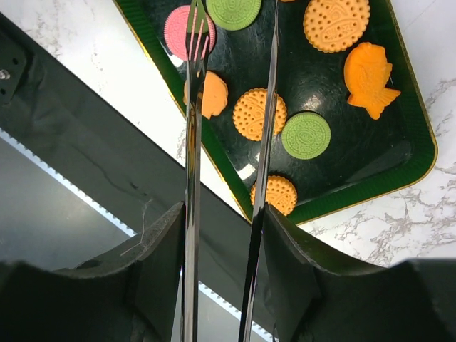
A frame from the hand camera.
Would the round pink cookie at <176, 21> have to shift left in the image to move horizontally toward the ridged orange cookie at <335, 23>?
no
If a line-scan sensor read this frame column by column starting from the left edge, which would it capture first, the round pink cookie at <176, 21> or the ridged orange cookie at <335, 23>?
the round pink cookie
